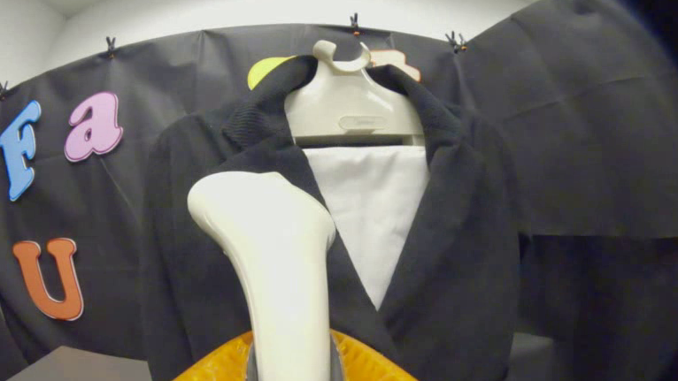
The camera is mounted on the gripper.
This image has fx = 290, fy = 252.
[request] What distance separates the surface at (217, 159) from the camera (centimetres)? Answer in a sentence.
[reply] The camera is 22.1 cm from the surface at (217, 159).
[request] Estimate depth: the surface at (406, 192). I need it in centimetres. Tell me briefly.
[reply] 24.8 cm.
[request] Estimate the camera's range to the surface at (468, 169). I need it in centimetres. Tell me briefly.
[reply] Around 24.7 cm.
